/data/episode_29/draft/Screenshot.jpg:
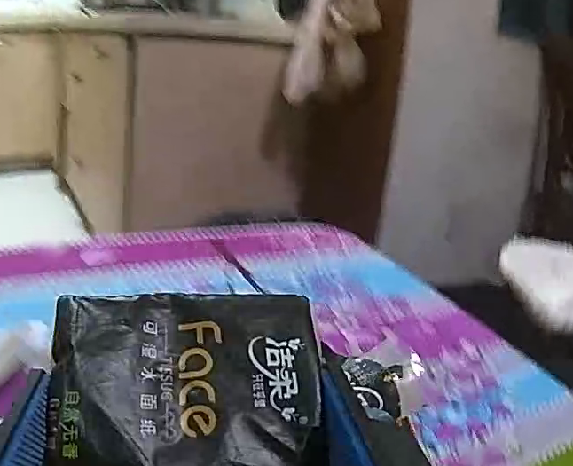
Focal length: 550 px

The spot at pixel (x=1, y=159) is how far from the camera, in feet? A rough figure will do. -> Seen from the camera, the spot at pixel (x=1, y=159) lies at a depth of 8 ft.
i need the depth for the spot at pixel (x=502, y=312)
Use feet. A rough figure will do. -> From the viewpoint of this photo, the spot at pixel (x=502, y=312) is 5 ft away.
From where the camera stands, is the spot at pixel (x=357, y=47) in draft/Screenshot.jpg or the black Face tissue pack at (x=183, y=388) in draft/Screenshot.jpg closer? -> Of the spot at pixel (x=357, y=47) in draft/Screenshot.jpg and the black Face tissue pack at (x=183, y=388) in draft/Screenshot.jpg, nearest the camera position is the black Face tissue pack at (x=183, y=388) in draft/Screenshot.jpg.
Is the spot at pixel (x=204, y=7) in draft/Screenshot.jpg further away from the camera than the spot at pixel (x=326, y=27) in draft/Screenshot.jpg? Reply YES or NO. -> YES
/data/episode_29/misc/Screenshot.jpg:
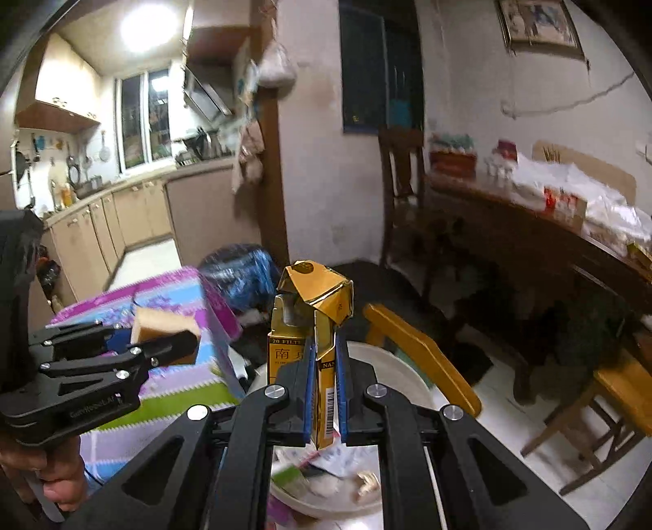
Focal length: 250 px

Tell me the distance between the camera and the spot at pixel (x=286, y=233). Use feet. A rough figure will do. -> The camera depth at the spot at pixel (x=286, y=233) is 4 ft.
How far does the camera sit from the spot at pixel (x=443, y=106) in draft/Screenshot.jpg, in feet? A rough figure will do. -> The photo places the spot at pixel (x=443, y=106) in draft/Screenshot.jpg at a depth of 4 ft.
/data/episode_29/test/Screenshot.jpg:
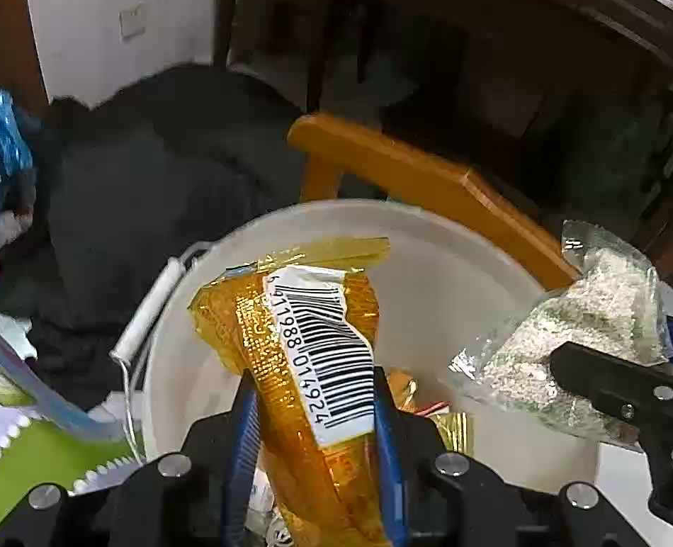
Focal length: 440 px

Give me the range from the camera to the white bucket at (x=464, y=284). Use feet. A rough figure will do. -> The camera is separated from the white bucket at (x=464, y=284) by 1 ft.
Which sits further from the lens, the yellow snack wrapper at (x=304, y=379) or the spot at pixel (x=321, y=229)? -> Depth comparison of the spot at pixel (x=321, y=229) and the yellow snack wrapper at (x=304, y=379): the farther is the spot at pixel (x=321, y=229).
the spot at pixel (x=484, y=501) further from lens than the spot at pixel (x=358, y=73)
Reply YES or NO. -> NO
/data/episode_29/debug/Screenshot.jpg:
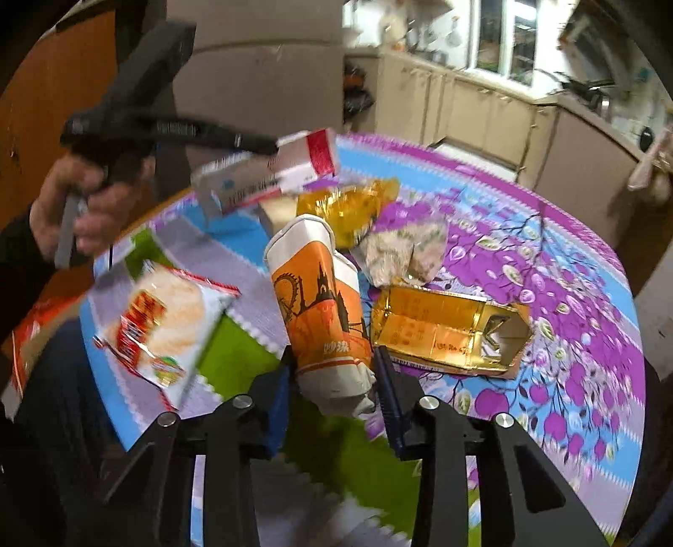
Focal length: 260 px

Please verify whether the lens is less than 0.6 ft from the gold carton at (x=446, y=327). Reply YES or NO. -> YES
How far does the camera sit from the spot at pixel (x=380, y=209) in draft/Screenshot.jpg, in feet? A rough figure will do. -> The photo places the spot at pixel (x=380, y=209) in draft/Screenshot.jpg at a depth of 4 ft.
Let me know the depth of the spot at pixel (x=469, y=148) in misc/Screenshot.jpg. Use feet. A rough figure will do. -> From where the picture was taken, the spot at pixel (x=469, y=148) in misc/Screenshot.jpg is about 4 ft away.
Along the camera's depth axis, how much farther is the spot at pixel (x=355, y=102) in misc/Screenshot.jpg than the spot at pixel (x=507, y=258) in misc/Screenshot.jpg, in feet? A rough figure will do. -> The distance from the camera to the spot at pixel (x=355, y=102) in misc/Screenshot.jpg minus the distance to the spot at pixel (x=507, y=258) in misc/Screenshot.jpg comes out to 2 ft.
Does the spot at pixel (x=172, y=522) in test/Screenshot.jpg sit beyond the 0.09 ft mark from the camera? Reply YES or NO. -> YES
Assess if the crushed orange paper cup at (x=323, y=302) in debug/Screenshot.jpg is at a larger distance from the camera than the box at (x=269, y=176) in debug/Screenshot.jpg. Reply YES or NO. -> NO
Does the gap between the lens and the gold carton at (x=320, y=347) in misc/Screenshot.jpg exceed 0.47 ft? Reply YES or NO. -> NO
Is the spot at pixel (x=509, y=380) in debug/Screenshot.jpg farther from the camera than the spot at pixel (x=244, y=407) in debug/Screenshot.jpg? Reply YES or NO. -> YES
